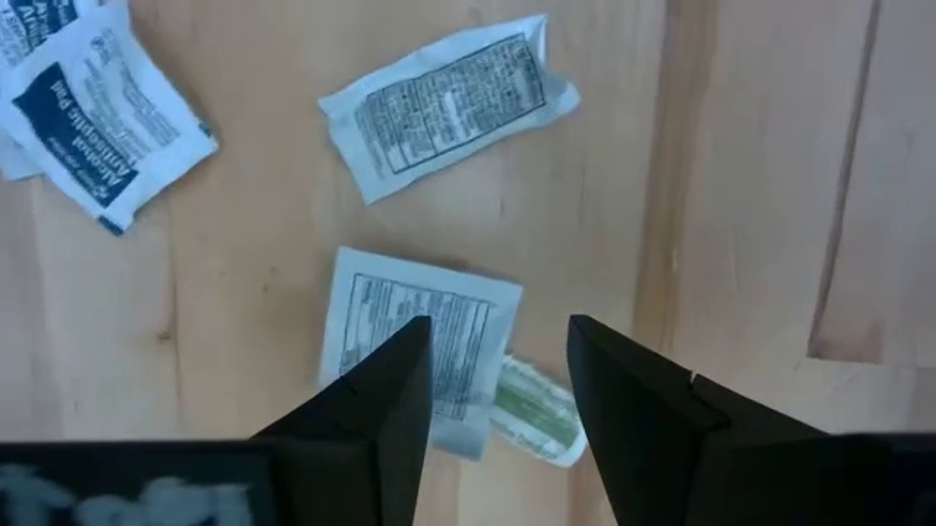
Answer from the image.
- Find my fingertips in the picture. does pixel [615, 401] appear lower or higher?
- lower
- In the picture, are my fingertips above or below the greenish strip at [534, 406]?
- above
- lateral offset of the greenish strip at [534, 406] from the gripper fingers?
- 9 mm right
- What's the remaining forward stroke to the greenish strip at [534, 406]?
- 13 mm
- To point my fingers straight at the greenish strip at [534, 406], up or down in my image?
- down
